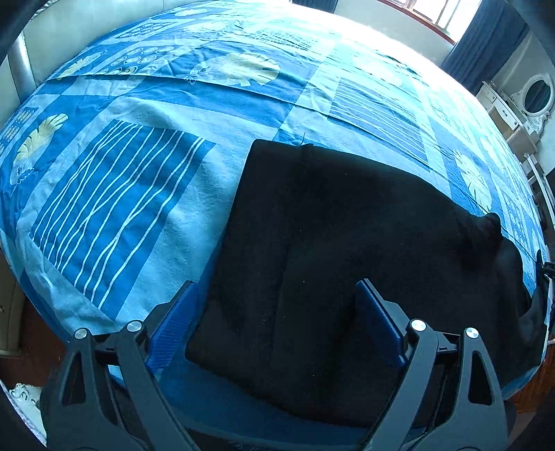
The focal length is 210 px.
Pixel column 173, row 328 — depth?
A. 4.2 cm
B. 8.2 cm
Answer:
B
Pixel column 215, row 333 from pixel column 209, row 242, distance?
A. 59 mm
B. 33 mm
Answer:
A
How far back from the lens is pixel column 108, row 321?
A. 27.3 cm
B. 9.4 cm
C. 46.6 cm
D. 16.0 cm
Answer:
B
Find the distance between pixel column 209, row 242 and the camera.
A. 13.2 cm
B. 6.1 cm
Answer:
A
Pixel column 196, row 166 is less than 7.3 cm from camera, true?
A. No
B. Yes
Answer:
A
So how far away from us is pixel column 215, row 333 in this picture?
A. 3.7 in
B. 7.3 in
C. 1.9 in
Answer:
A
